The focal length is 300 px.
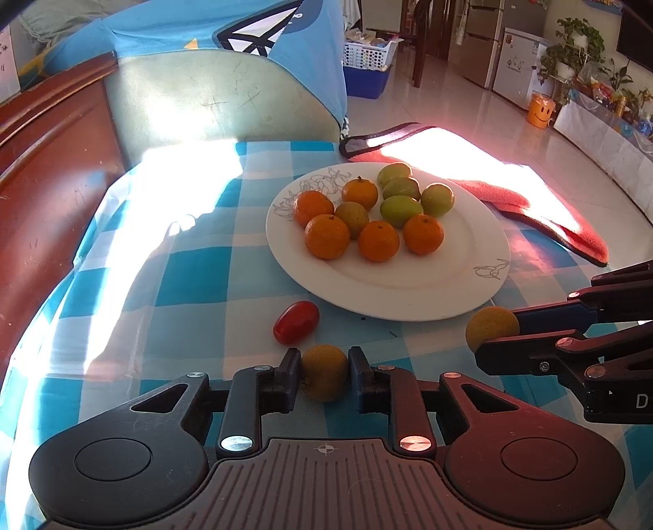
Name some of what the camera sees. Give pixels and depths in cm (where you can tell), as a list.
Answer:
- brown fruit (324,371): 14.0 cm
- laundry basket (367,53): 129.0 cm
- fridge (485,41)
- blue-and-white checked cloth (196,281): 21.1 cm
- shiny tiled floor (449,114): 151.0 cm
- plate (449,294): 19.3 cm

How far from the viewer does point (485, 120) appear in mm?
1562

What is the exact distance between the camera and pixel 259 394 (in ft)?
0.294

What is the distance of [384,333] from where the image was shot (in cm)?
18.7

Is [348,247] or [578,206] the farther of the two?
[578,206]

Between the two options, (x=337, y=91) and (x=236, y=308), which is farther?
(x=337, y=91)

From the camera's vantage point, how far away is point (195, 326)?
18.6 centimetres

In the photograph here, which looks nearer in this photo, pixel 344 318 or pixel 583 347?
pixel 583 347

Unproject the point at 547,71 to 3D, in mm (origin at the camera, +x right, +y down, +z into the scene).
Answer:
(1761, -1691, 1513)

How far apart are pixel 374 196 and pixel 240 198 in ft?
0.427

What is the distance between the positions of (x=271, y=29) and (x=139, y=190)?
0.803ft

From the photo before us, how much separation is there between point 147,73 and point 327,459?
428mm

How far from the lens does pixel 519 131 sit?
1.559 m

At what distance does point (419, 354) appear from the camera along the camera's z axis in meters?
0.177

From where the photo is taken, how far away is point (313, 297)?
20.5 cm

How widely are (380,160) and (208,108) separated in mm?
228

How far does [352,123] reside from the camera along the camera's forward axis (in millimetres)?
1263

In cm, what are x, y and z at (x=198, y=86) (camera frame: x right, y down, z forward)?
(-16.0, -24.3, 29.6)
